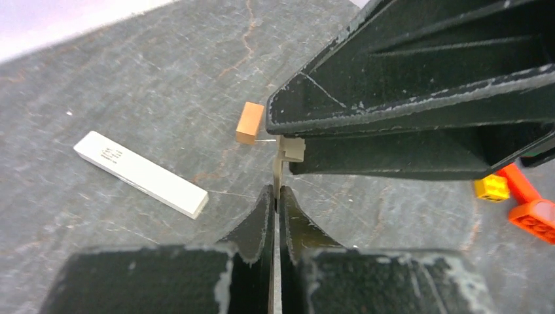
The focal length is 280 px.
At what distance from the camera does the point at (469, 116) appear? 7.0 cm
How far apart are the point at (410, 104) and the point at (154, 95) in real space, point to point? 38.5 cm
How far off is the point at (285, 191) from whoever took this picture? 13.3 cm
what depth is the point at (154, 95) at 38.6 cm
